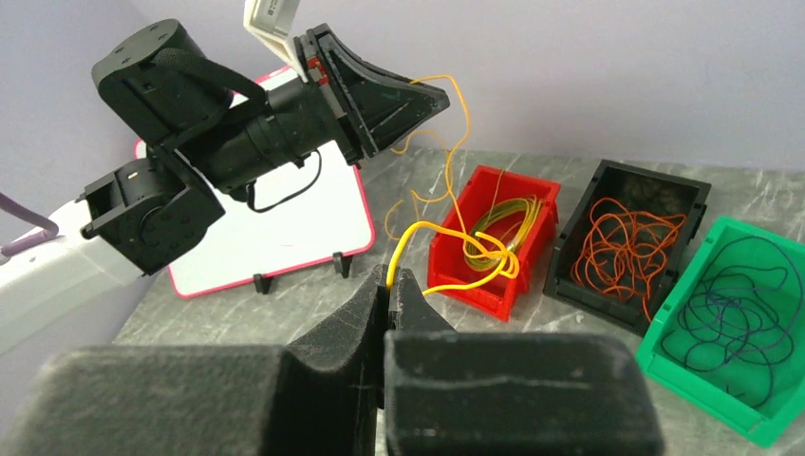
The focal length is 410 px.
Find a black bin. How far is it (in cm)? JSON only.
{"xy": [593, 280], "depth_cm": 50.6}
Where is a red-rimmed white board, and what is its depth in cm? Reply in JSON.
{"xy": [272, 242], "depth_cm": 66.2}
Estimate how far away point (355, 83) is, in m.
0.311
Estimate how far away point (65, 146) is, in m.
0.676
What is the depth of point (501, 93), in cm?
59.1
